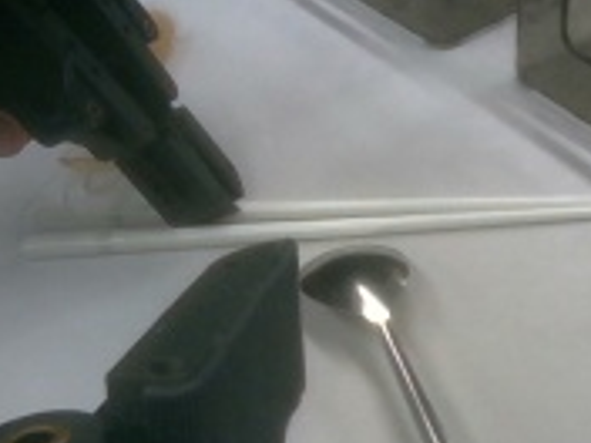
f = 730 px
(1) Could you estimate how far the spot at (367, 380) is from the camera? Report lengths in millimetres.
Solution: 225
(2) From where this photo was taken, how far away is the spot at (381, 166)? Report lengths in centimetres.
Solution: 30
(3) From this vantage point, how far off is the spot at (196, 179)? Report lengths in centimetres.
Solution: 27
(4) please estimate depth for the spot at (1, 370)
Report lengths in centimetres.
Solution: 26
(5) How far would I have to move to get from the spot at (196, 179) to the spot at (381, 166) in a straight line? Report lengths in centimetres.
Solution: 7
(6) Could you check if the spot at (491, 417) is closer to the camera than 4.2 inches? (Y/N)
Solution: N
